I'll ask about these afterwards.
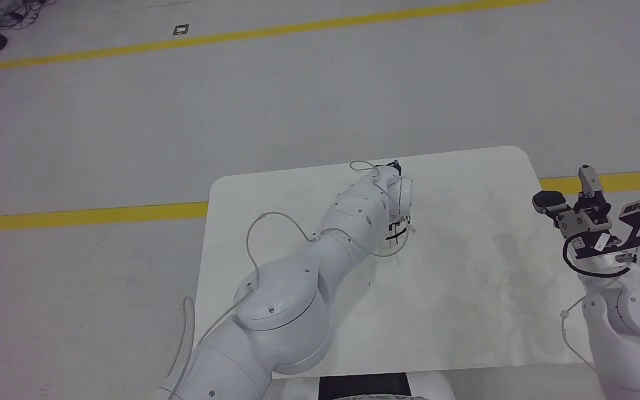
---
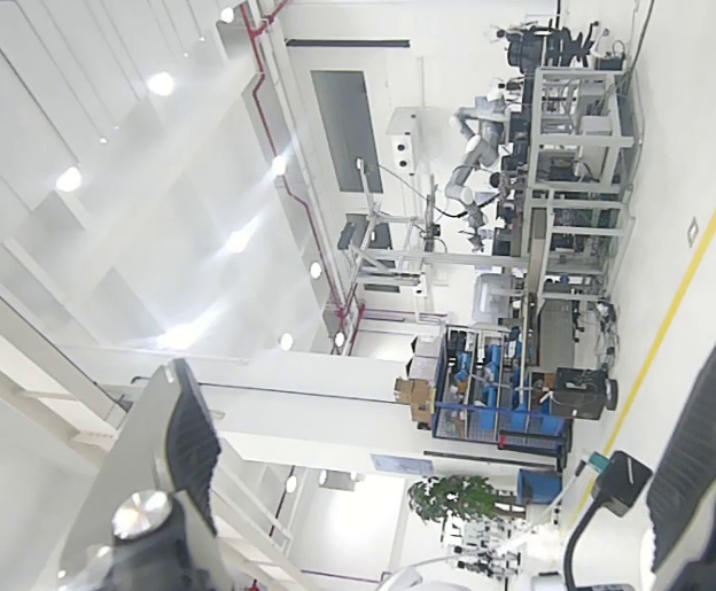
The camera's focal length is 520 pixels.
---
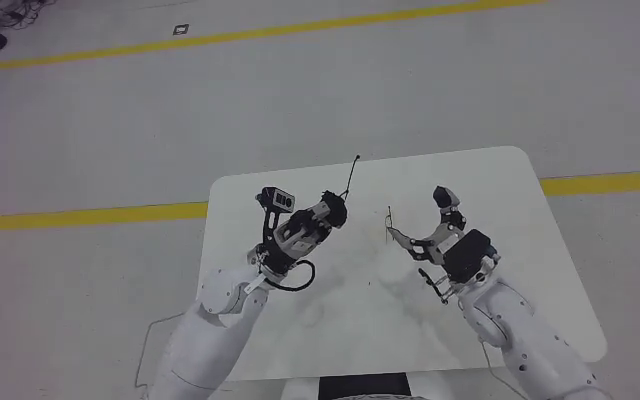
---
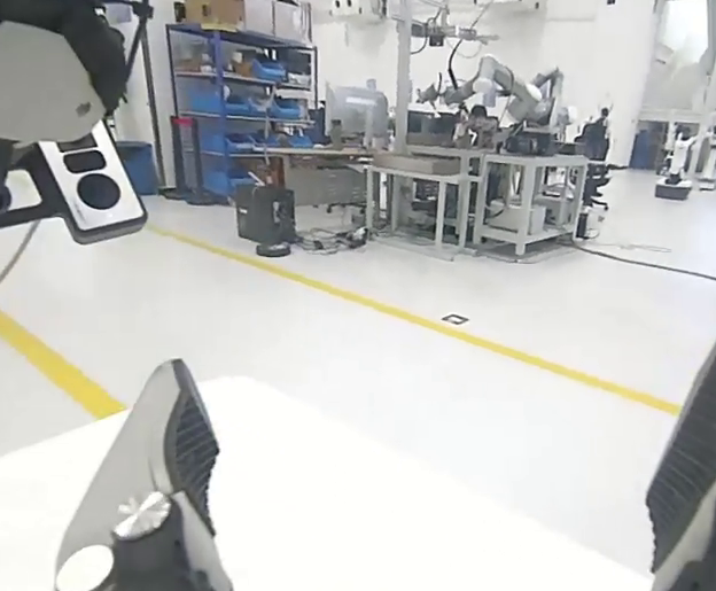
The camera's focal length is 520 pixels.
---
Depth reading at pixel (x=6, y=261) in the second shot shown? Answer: About 5.23 meters from the camera.
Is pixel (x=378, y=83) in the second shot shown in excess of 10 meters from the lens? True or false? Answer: False
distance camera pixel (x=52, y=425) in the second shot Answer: About 5.80 meters from the camera.
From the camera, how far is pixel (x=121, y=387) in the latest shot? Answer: About 2.11 meters.
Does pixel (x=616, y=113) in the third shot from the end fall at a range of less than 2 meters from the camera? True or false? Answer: False
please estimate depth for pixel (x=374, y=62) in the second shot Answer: Depth: 8.19 meters.
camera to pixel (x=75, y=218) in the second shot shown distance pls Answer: It's about 5.56 meters away.
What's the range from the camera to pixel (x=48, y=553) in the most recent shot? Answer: Somewhere near 0.47 meters.
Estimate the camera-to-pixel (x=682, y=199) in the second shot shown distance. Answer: Approximately 2.66 meters.
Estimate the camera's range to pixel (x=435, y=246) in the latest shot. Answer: Looks like 4.08 meters.
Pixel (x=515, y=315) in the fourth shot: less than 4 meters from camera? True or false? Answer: True
